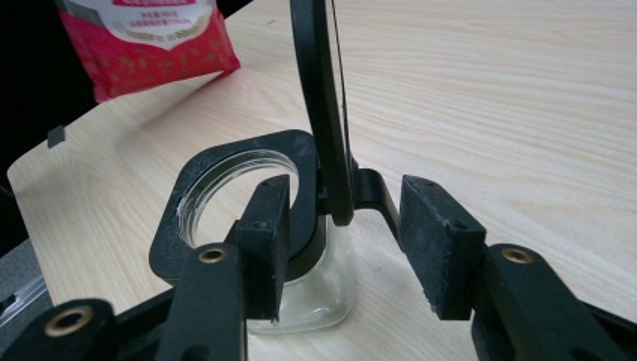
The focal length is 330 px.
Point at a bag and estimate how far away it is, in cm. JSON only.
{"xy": [149, 42], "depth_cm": 32.9}
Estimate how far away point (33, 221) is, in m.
0.319
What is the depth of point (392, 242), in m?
0.200
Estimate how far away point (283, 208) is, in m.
0.084
